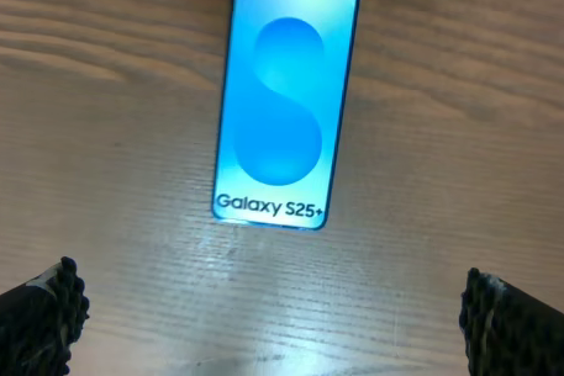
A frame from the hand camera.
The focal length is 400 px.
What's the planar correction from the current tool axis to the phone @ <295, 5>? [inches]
0.5 in to the right and 1.9 in up
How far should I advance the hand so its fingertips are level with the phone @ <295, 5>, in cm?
18.1 cm
